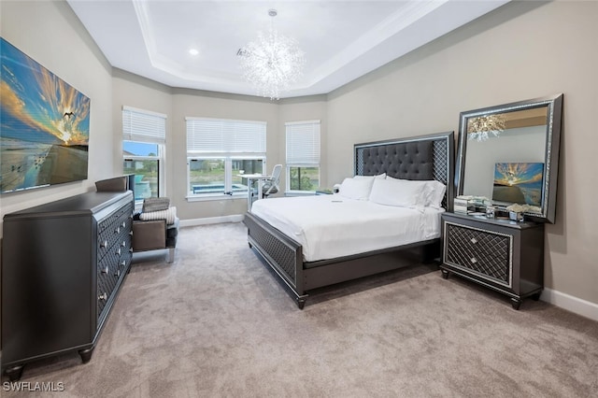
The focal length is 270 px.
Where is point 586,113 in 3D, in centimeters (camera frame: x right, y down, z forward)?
(246, -73, 229)

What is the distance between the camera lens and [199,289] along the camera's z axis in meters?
2.85

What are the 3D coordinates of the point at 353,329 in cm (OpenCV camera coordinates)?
(43, 103, 212)

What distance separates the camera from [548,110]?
247 cm

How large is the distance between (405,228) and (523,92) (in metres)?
1.81

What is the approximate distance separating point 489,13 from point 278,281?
3.81 meters

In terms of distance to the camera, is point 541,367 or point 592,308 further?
point 592,308

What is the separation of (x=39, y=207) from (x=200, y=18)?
2805 millimetres

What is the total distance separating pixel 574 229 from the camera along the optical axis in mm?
2404

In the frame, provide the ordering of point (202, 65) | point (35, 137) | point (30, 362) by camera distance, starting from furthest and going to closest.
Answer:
point (202, 65) > point (35, 137) > point (30, 362)

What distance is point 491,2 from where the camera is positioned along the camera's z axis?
2.81 meters

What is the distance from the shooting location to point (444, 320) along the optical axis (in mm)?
2240

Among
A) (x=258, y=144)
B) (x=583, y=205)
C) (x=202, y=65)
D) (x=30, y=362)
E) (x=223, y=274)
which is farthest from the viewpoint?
(x=258, y=144)

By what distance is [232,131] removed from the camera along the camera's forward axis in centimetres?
604

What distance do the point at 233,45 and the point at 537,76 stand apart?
3816mm

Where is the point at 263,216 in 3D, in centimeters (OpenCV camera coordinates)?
(-49, 24, 364)

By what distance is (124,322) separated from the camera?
2213 millimetres

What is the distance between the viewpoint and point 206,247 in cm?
430

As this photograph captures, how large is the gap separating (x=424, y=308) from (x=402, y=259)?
2.28 feet

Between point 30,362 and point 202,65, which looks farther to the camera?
point 202,65

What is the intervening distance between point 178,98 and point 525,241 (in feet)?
19.7

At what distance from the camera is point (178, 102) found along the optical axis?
5.50m

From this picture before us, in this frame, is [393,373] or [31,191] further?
[31,191]
